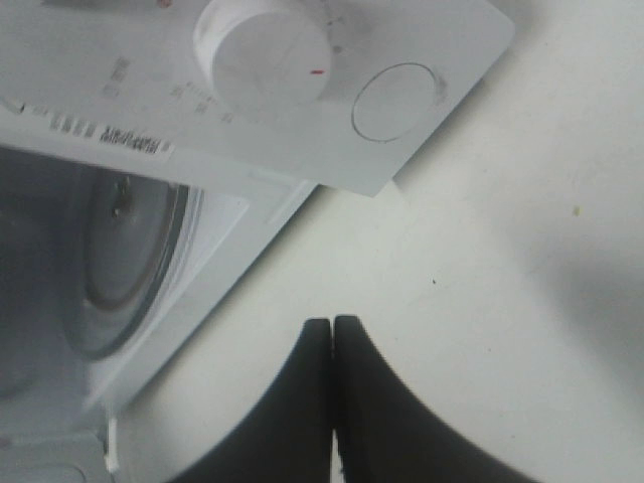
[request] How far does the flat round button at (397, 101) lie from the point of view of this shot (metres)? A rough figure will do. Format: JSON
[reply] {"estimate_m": 0.19}
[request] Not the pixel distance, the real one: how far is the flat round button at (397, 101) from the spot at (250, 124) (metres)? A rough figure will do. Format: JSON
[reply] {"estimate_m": 0.06}
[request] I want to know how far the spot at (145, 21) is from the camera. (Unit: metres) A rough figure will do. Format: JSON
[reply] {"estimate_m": 0.14}
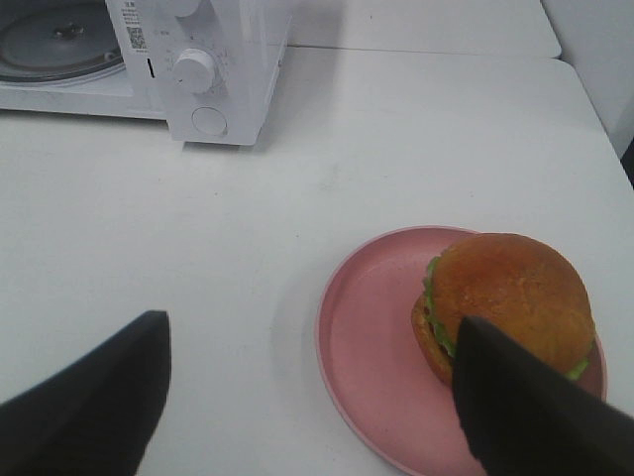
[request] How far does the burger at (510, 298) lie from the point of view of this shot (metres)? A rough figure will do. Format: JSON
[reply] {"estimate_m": 0.29}
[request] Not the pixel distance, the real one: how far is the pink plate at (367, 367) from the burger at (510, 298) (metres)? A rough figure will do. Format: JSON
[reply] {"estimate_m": 0.12}
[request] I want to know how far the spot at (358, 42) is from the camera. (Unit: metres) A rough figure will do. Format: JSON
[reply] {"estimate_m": 0.70}
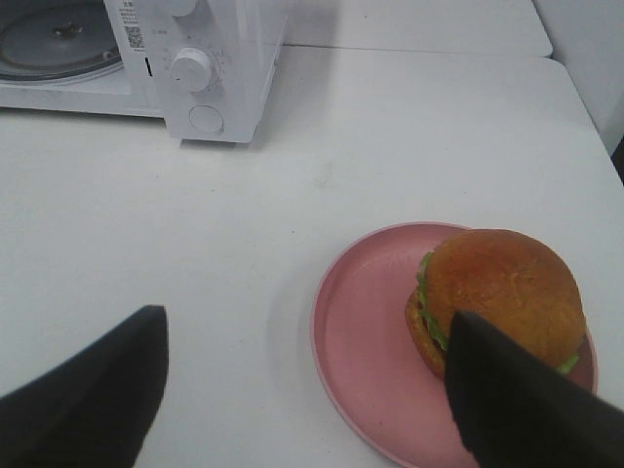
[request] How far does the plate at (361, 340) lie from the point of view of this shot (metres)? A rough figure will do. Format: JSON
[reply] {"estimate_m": 0.37}
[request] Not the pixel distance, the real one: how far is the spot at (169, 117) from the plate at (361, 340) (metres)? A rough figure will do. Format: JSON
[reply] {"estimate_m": 0.31}
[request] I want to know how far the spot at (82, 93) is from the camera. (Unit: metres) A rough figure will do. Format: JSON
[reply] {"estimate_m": 0.52}
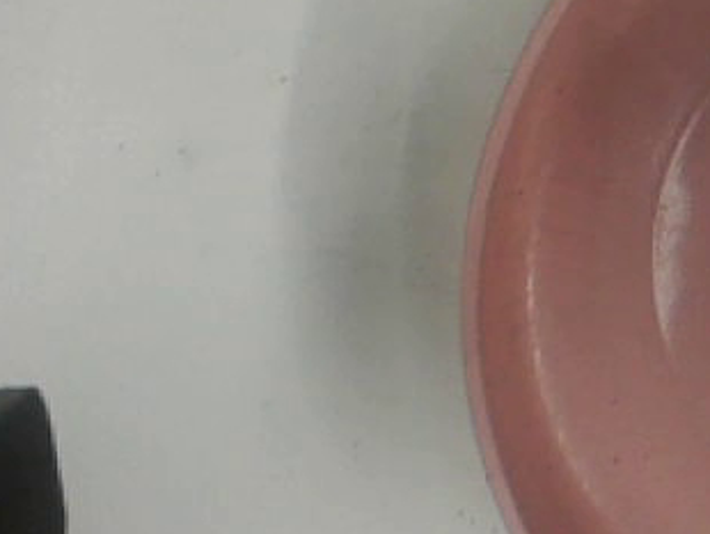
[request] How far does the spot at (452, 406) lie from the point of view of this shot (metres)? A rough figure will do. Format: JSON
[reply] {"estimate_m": 0.25}
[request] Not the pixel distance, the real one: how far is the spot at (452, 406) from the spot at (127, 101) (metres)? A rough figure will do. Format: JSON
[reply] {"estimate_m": 0.09}
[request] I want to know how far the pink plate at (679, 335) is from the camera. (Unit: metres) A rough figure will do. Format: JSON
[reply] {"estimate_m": 0.24}
